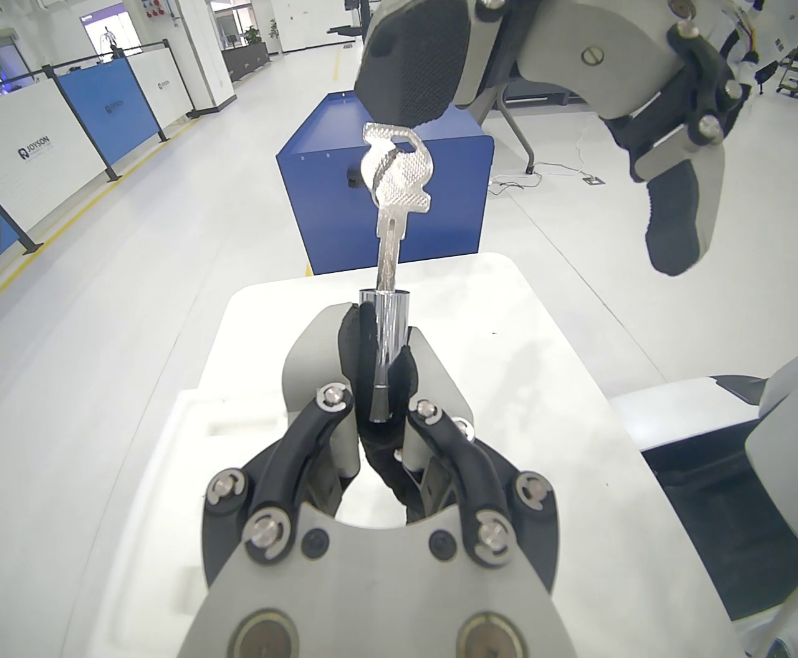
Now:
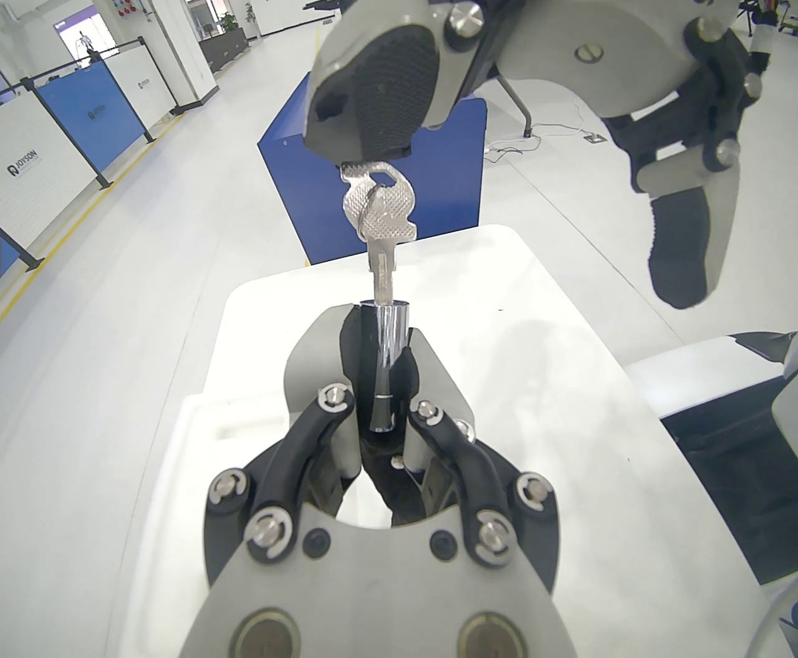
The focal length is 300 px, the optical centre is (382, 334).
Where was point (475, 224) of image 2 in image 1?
[475, 251]
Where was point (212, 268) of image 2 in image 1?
[213, 269]
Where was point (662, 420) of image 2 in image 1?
[642, 452]
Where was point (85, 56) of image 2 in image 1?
[107, 51]
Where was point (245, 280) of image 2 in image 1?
[244, 284]
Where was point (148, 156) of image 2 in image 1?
[159, 154]
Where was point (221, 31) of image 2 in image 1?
[244, 43]
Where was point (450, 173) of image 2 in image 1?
[455, 201]
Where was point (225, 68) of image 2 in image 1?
[245, 79]
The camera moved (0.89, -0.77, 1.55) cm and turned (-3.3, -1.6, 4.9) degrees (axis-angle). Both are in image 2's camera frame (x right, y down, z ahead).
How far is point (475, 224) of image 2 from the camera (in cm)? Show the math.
Same point in image 1: (475, 251)
Lens distortion: small
Without the rotation = (475, 251) rotated by (3.3, 1.6, -4.9) degrees = (478, 223)
Disparity in x = 478 - 475 = 3 px, too small to triangulate
Depth by eye: about 65.2 cm
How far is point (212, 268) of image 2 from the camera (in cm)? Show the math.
Same point in image 1: (213, 269)
Lens distortion: small
Without the rotation = (213, 269) rotated by (3.3, 1.6, -4.9) degrees = (216, 266)
Disparity in x = 216 - 212 = 4 px, too small to triangulate
Depth by eye: about 178.0 cm
